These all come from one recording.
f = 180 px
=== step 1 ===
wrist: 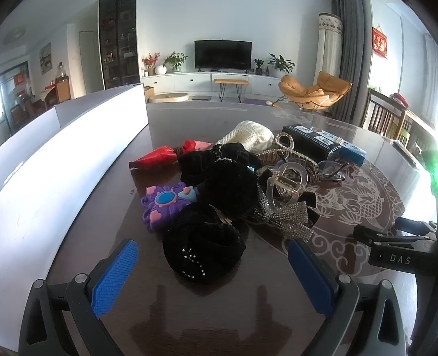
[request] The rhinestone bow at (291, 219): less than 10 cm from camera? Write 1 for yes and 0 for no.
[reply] 0
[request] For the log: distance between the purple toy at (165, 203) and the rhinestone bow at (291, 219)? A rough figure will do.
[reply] Just about 12 cm.
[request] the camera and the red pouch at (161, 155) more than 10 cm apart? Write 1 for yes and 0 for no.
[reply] 1
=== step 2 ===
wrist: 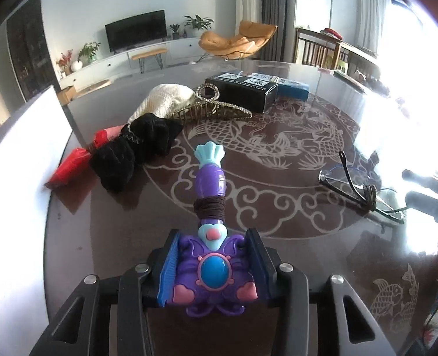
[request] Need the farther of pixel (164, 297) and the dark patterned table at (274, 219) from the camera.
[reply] That's the dark patterned table at (274, 219).
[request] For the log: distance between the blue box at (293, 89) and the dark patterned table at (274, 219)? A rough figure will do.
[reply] 26 cm
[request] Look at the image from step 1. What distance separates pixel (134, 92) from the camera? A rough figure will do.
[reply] About 31 cm.
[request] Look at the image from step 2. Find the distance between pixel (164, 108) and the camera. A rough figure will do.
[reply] The camera is 20 cm from pixel (164, 108).
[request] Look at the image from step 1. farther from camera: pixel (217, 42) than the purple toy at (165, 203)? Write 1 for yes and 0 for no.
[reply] 1
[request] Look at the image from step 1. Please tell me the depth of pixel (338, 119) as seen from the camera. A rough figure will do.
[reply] That's 224 cm.
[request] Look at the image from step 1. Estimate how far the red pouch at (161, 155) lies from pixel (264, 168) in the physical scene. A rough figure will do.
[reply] They're about 15 cm apart.
